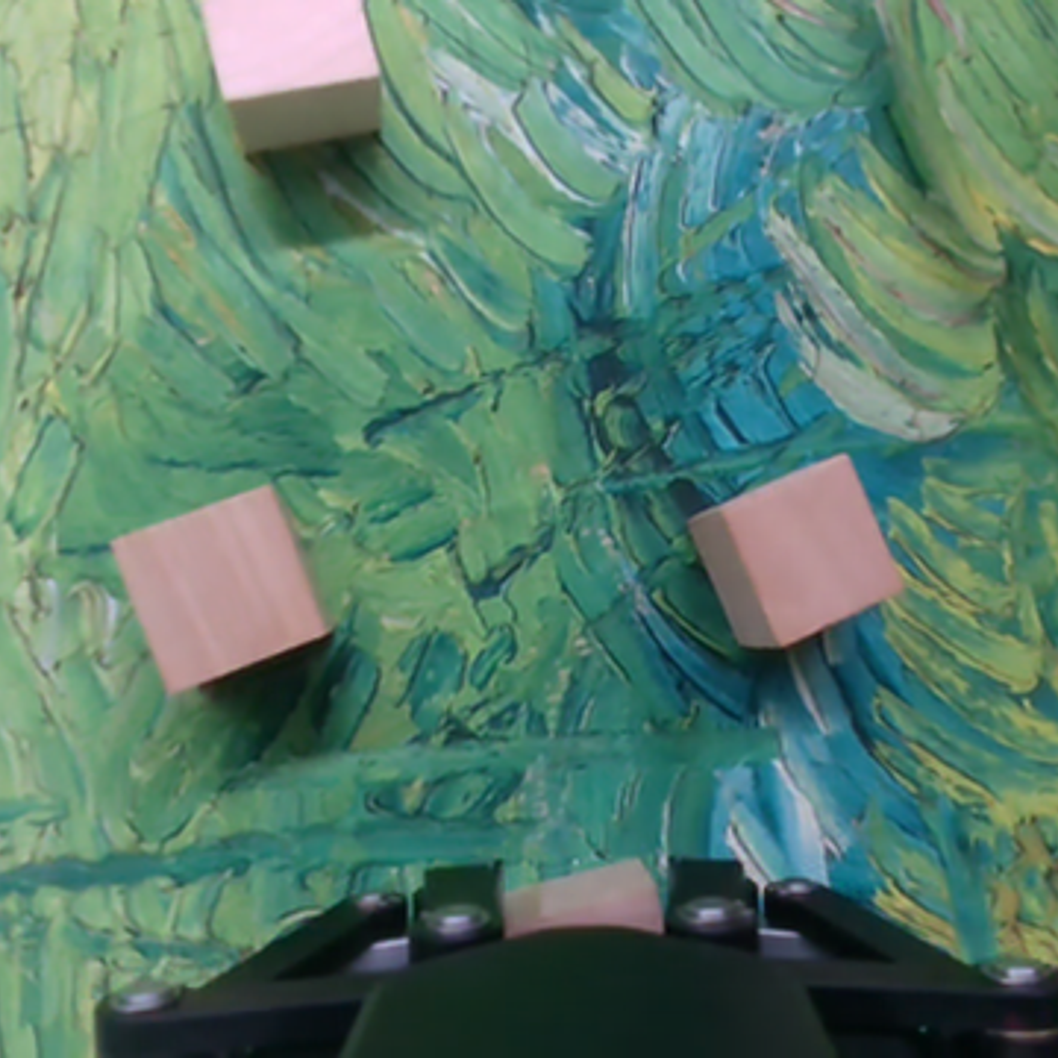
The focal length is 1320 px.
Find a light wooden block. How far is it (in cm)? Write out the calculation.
Location: (295, 57)
Edges: (217, 79), (374, 52)
Size in pixels = √((374 − 217)² + (79 − 52)²) = 159 px
Physical size ≈ 3.0 cm
Distance from the camera = focal length × physical size ÷ size in pixels = 1320 × 3.0 ÷ 159 = 24.9 cm
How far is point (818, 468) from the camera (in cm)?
26.6
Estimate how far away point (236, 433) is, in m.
0.275
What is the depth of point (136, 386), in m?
0.273
